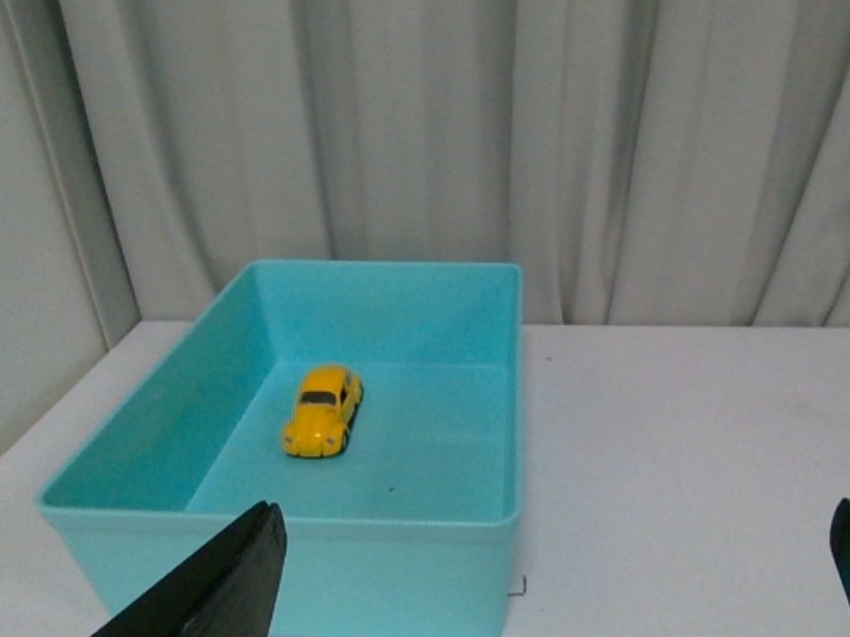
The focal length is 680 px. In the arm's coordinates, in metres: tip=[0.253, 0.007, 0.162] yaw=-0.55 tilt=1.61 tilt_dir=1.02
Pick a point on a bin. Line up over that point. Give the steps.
Bin: pixel (455, 578)
Going straight down, the gripper lands: below the picture
Offset right in the picture ≈ -0.019 m
Offset up in the picture ≈ 0.168 m
Picture right, in the arm's axes = (cos(yaw), sin(yaw)) = (cos(-0.55), sin(-0.55)) = (0.853, -0.523)
Picture up, in the arm's axes = (-sin(yaw), cos(yaw)) = (0.523, 0.853)
Move = offset right * picture right + offset up * picture up = -0.019 * (0.853, -0.523) + 0.168 * (0.523, 0.853) = (0.072, 0.153) m
Goal = tip + move = (0.253, 0.007) + (0.072, 0.153) = (0.325, 0.160) m
Length of the move = sqrt(0.072^2 + 0.153^2) = 0.169 m
Lined up before the move (within 0.02 m)? 0.169 >= 0.02, so no
